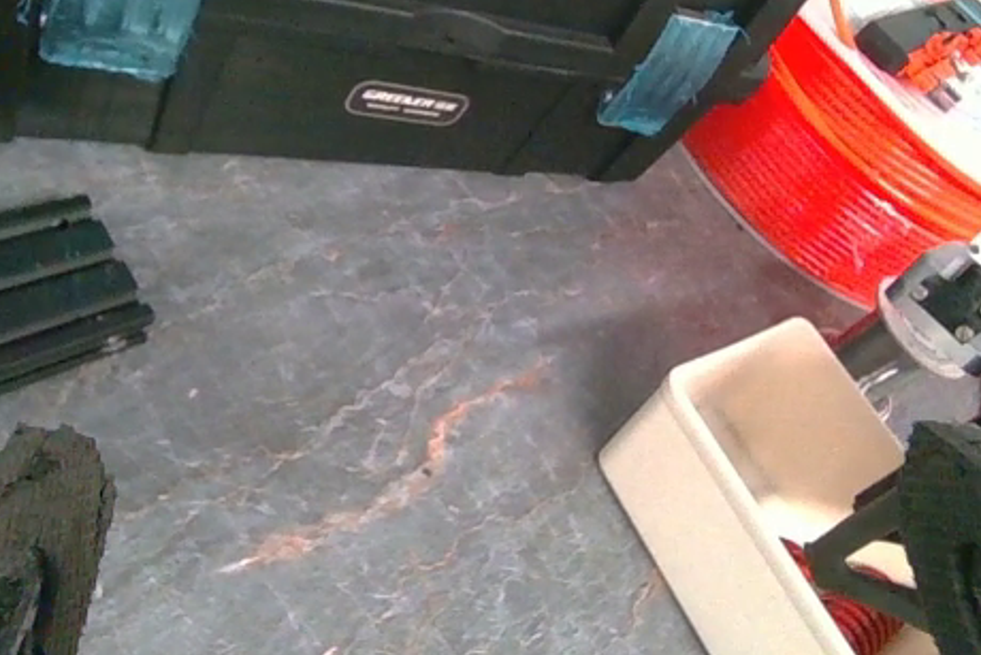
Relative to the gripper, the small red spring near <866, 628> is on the right.
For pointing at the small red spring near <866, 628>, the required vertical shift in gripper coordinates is down.
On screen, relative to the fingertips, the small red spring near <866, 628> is lower.
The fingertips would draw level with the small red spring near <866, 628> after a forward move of 175 mm.
